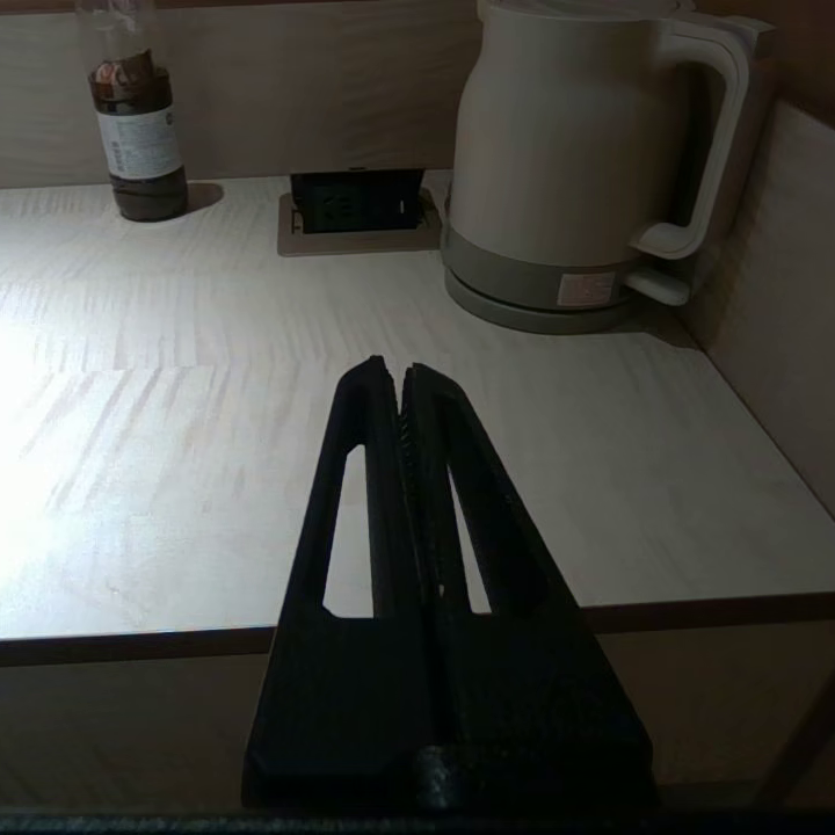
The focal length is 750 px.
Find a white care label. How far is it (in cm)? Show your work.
Pixel: (138, 137)
Endpoints: (104, 149), (175, 137)
Size in the image = sqrt((175 - 104)^2 + (149 - 137)^2) = 72 px
True size ≈ 5.9 cm
Depth = focal length * true size / size in the image = 750 * 5.9 / 72 = 61.5 cm
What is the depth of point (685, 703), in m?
0.364
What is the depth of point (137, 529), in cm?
36.8
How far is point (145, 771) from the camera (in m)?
0.373
